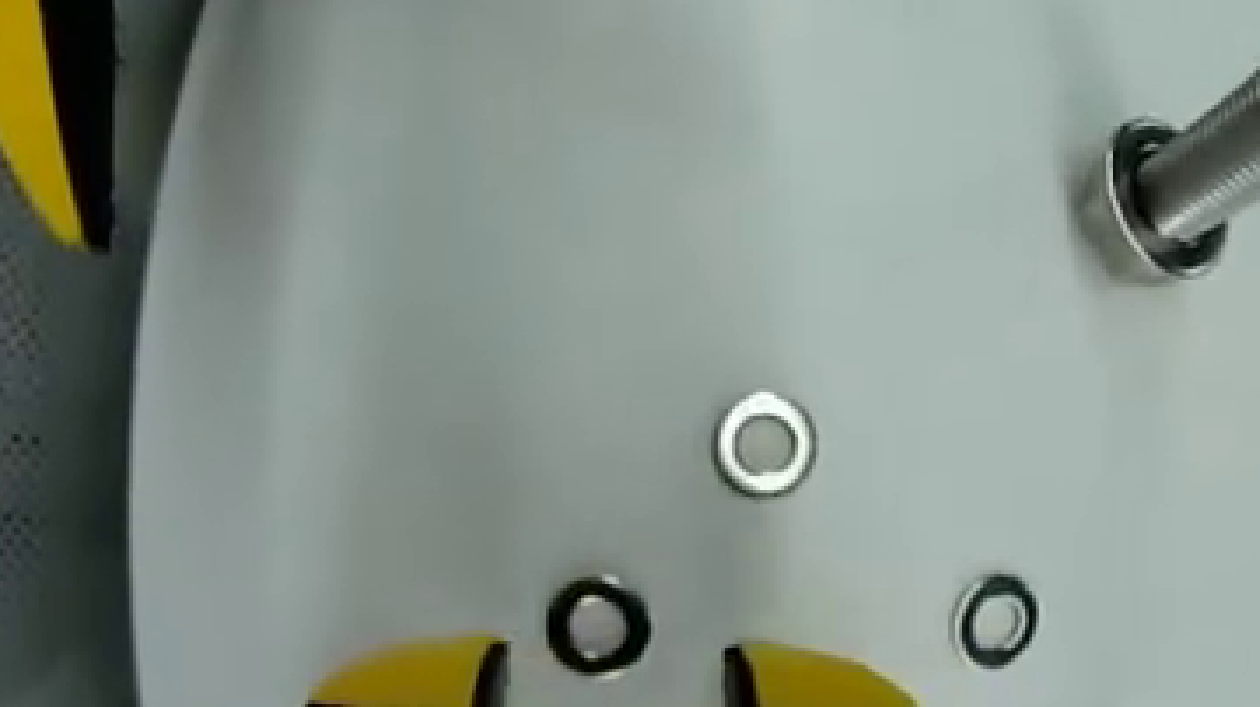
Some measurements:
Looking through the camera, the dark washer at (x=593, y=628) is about 13 cm away.
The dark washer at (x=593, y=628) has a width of 2 cm.
